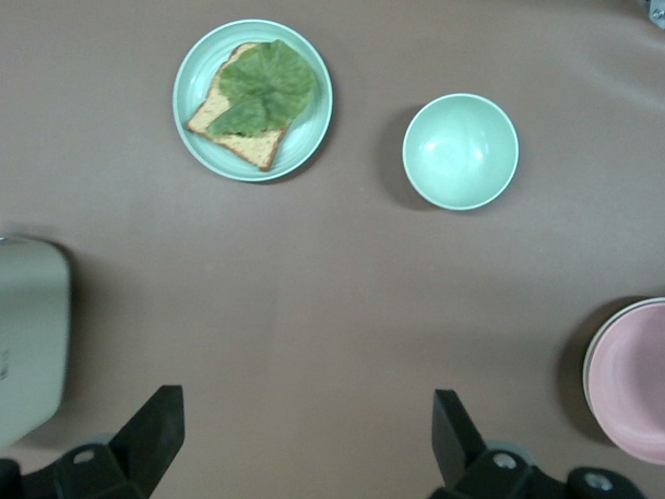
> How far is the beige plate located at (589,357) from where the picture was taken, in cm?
52.1 cm from the camera.
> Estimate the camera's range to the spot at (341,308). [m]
Around 0.562 m.
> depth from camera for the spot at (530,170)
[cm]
Depth: 54.4 cm.
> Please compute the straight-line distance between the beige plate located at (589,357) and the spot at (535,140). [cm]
It's about 28.3 cm.
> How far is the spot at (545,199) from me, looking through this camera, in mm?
I'd say 545 mm.
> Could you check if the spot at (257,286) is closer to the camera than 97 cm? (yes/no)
Yes
